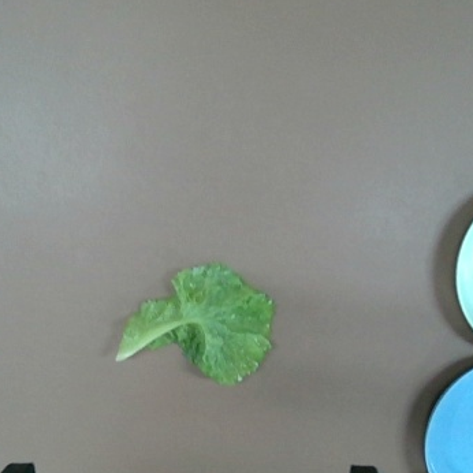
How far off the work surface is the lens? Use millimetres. 571 millimeters
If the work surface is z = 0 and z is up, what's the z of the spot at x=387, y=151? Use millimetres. 0 millimeters
